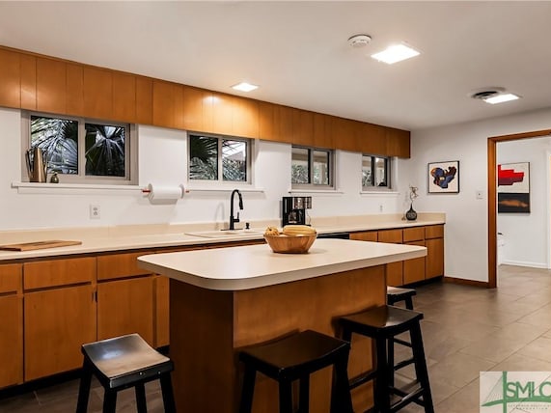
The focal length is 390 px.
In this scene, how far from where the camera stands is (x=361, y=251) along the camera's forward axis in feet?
7.03

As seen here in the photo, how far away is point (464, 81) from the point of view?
3655 mm

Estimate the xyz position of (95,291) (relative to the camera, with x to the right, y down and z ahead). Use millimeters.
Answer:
(-1209, 572, 2619)

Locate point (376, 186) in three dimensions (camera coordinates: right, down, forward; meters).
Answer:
(1.54, -0.30, 5.99)

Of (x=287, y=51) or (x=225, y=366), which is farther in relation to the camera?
(x=287, y=51)

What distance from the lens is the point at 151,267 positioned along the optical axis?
5.67ft

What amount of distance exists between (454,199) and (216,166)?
11.6ft

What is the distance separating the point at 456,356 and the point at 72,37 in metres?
3.53

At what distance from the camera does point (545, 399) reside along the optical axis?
2309mm

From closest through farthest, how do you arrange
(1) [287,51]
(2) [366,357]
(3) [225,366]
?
(3) [225,366] → (2) [366,357] → (1) [287,51]

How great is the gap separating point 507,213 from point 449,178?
7.70ft

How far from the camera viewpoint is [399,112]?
16.0 ft

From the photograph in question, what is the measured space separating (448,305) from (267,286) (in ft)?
11.5

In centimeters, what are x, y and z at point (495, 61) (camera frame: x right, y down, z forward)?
(175, -115, 315)

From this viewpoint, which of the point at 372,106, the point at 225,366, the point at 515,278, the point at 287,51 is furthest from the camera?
the point at 515,278

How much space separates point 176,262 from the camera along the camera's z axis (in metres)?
1.72

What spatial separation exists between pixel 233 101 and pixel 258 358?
3.05 metres

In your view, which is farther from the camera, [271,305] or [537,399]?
[537,399]

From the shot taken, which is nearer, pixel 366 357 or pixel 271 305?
pixel 271 305

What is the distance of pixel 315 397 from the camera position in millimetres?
1882

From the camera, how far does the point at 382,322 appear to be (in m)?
1.86

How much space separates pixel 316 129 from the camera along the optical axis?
4.82 metres

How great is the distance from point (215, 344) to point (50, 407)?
1334 mm
